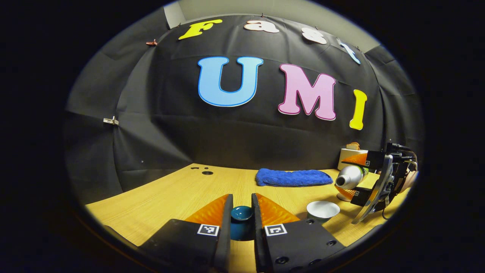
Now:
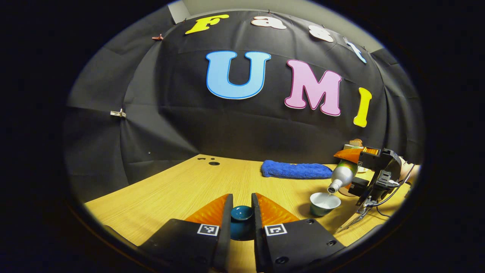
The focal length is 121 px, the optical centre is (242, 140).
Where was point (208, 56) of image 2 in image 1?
[200, 62]
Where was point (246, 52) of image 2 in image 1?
[238, 57]
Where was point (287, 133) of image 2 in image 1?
[282, 140]
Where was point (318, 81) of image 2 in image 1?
[312, 85]
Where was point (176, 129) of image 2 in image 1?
[168, 137]
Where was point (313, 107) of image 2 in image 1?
[308, 113]
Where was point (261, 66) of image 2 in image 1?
[253, 72]
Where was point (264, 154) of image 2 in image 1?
[259, 163]
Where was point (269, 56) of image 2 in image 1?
[261, 61]
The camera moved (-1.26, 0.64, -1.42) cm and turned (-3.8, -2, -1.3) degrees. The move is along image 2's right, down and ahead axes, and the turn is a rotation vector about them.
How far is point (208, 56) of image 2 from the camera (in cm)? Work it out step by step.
Match in image 1: (200, 62)
Lens distortion: too large to triangulate
Estimated depth ≈ 48.7 cm
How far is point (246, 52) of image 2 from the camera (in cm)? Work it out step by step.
Match in image 1: (238, 57)
Lens distortion: too large to triangulate
Estimated depth ≈ 47.9 cm
